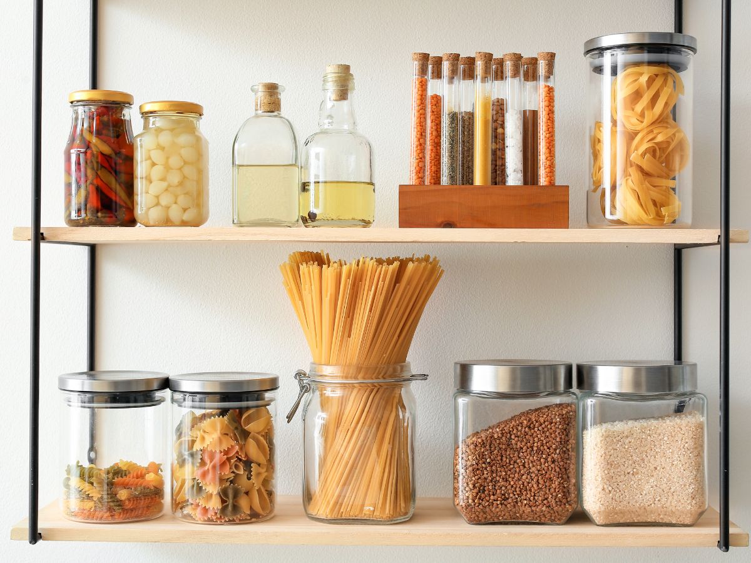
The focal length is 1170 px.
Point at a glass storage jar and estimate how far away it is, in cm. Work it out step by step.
Position in the image: (639, 130)
Endpoints: (638, 226), (641, 32)
Span in pixels = √((641 − 638)² + (226 − 32)²) = 194 px
True span ≈ 18.4 cm
Depth = focal length × true span ÷ span in pixels = 1170 × 18.4 ÷ 194 = 111.0 cm
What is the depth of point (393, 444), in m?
1.127
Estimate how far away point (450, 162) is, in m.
1.131
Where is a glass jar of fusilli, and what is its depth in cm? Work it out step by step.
Position in the image: (113, 445)
Endpoints: (110, 522), (116, 371)
Span in pixels = √((116 − 110)² + (522 − 371)²) = 151 px
True span ≈ 14.6 cm
Depth = focal length × true span ÷ span in pixels = 1170 × 14.6 ÷ 151 = 113.1 cm
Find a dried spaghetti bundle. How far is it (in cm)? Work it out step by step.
Position in the image: (364, 349)
Endpoints: (360, 259), (364, 518)
Span in pixels = √((364 − 360)² + (518 − 259)²) = 259 px
True span ≈ 25.0 cm
Depth = focal length × true span ÷ span in pixels = 1170 × 25.0 ÷ 259 = 112.9 cm
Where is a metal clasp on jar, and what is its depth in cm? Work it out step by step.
Position in the image: (308, 387)
Endpoints: (297, 393), (427, 374)
Span in pixels = √((427 − 297)² + (393 − 374)²) = 131 px
True span ≈ 12.9 cm
Depth = focal length × true span ÷ span in pixels = 1170 × 12.9 ÷ 131 = 115.2 cm
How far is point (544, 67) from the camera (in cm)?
113.2
